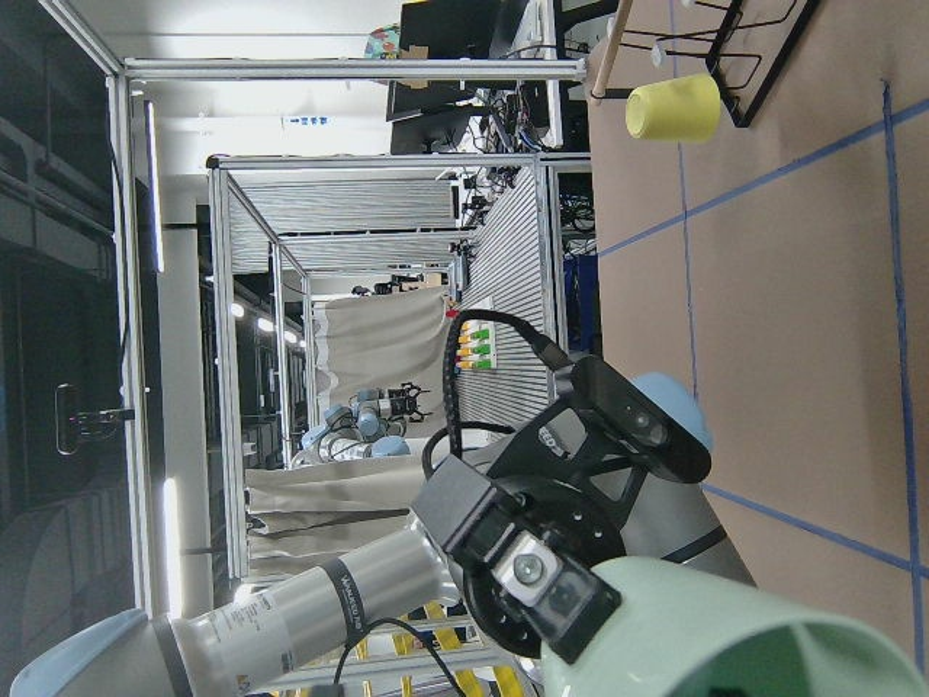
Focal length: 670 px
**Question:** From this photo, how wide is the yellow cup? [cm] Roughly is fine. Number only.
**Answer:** 7

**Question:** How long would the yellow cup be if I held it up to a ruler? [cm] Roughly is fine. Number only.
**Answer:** 10

